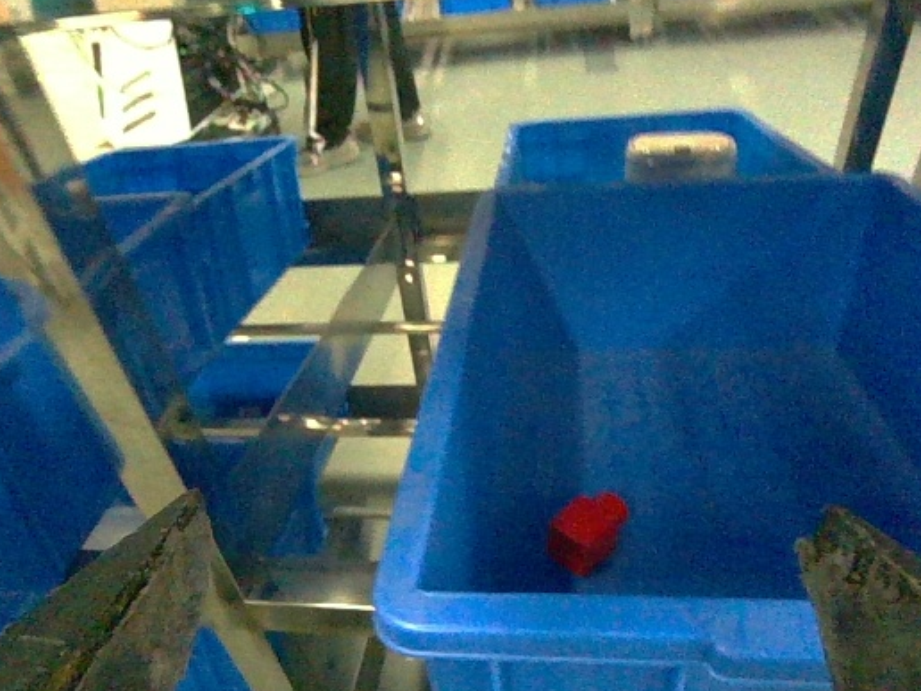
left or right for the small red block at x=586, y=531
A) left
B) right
B
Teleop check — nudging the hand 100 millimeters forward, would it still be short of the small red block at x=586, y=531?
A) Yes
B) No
A
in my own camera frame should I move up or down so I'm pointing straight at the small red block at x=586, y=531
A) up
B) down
B
